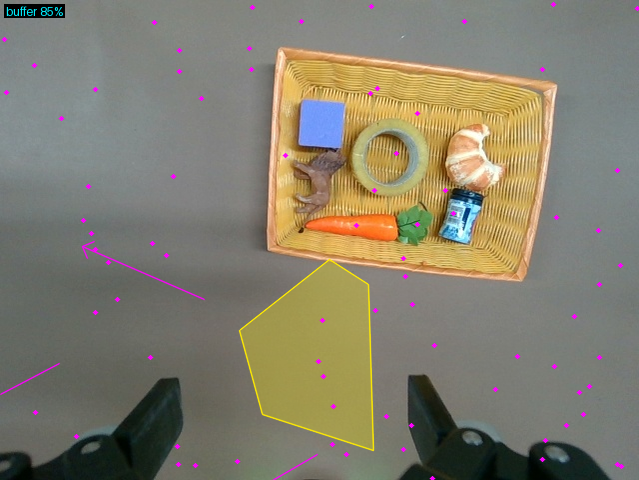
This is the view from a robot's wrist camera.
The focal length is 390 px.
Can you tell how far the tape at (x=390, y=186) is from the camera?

58.3 centimeters.

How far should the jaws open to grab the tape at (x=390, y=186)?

11.3 centimeters.

